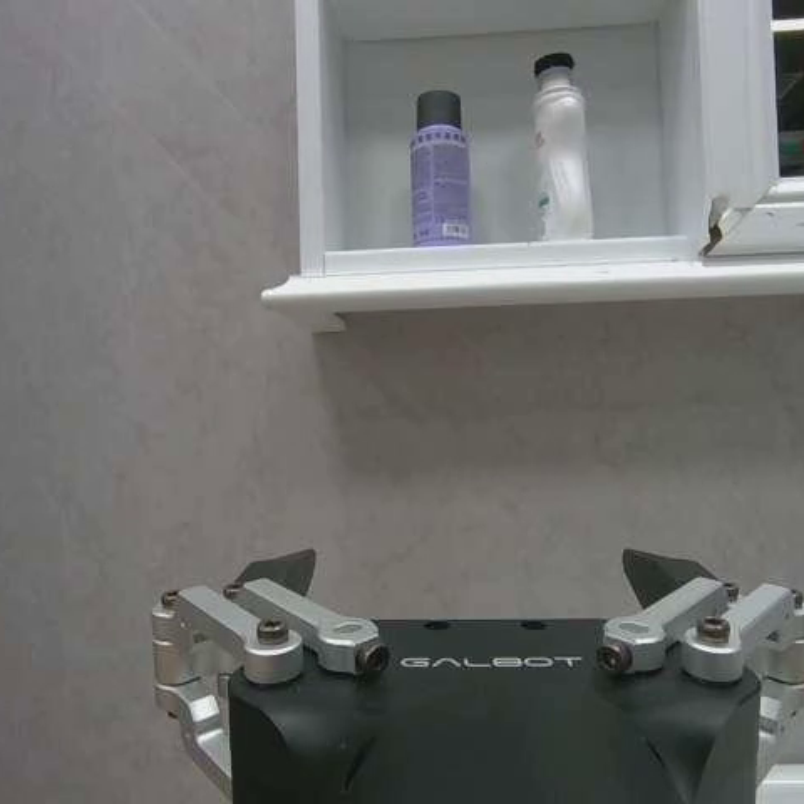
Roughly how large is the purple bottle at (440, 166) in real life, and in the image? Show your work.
Physical size ≈ 11.7 cm
Edge pixels: (440, 91), (440, 245)
Size in the image = 245 − 91 = 154 px
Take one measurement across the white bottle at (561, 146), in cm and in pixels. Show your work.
Physical size ≈ 3.5 cm
Edge pixels: (537, 148), (585, 145)
Size in the image = √((585 − 537)² + (148 − 145)²) = 48 px
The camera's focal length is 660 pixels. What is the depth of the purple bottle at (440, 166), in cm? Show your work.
Distance from the camera = focal length × physical size ÷ size in the image = 660 × 11.7 ÷ 154 = 50.1 cm
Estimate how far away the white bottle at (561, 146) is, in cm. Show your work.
Distance from the camera = focal length × physical size ÷ size in the image = 660 × 3.5 ÷ 48 = 48.1 cm
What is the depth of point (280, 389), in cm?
56.7
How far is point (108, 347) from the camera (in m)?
0.580
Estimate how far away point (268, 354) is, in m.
0.568
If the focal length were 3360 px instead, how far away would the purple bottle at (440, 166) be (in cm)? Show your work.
Distance from the camera = focal length × physical size ÷ size in the image = 3360 × 11.7 ÷ 154 = 255.3 cm
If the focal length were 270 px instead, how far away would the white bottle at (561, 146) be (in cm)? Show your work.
Distance from the camera = focal length × physical size ÷ size in the image = 270 × 3.5 ÷ 48 = 19.7 cm
